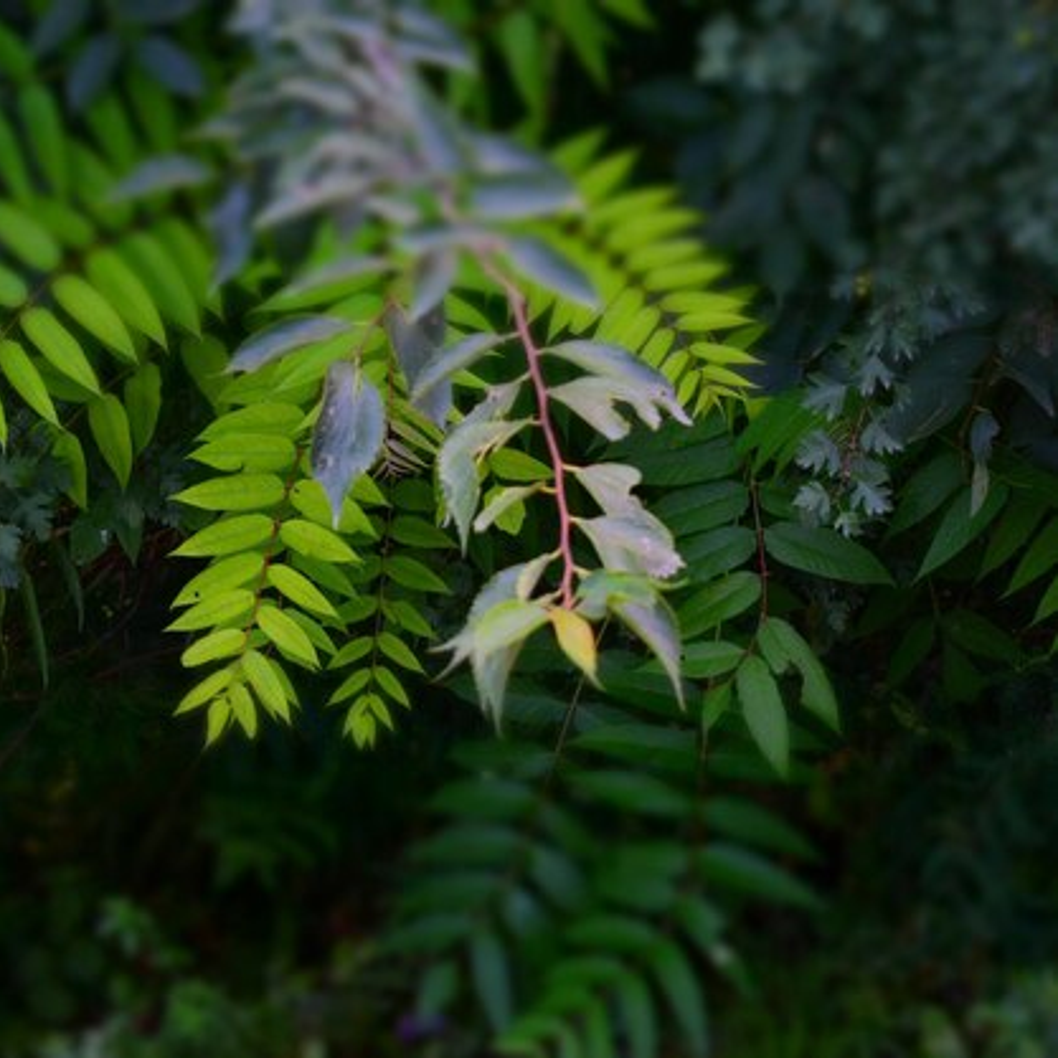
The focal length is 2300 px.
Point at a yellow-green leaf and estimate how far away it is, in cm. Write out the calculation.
Pixel: (234, 493)
Opposite edges: (173, 498), (285, 488)
Size in pixels = sqrt((285 - 173)^2 + (498 - 488)^2) = 112 px
Real size ≈ 5.1 cm
Depth = focal length * real size / size in pixels = 2300 * 5.1 / 112 = 104.7 cm
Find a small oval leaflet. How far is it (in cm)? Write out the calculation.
Pixel: (346, 432)
Opposite edges: (333, 523), (356, 366)
Size in pixels = sqrt((356 - 333)^2 + (523 - 366)^2) = 159 px
Real size ≈ 5.8 cm
Depth = focal length * real size / size in pixels = 2300 * 5.8 / 159 = 83.9 cm
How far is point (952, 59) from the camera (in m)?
0.664
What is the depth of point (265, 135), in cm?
65.0
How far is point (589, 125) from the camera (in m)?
0.691
